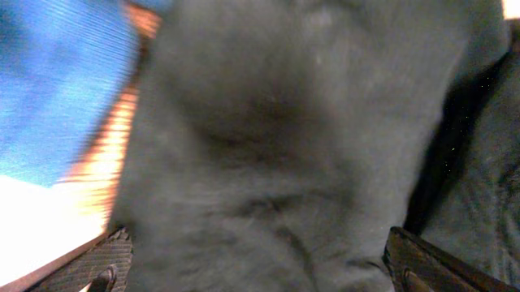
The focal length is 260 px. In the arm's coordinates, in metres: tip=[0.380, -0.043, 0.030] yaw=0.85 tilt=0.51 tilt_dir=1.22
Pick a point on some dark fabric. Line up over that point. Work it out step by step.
Dark fabric: at (237, 166)
Going straight down, the gripper lands at: (215, 187)
Error right in the image ~ 0.014 m
Error up in the image ~ 0.008 m
Image right, in the arm's axes = (cos(yaw), sin(yaw)) = (cos(0.85), sin(0.85)) = (0.660, 0.751)
Image up, in the arm's axes = (-sin(yaw), cos(yaw)) = (-0.751, 0.660)
Move = error right * image right + error up * image up = 0.014 * (0.660, 0.751) + 0.008 * (-0.751, 0.660) = (0.003, 0.016) m
Target = tip + move = (0.380, -0.043) + (0.003, 0.016) = (0.383, -0.027) m
Length of the move = sqrt(0.003**2 + 0.016**2) = 0.016 m
Lined up before the move (within 0.02 m)? 0.016 < 0.02, so yes
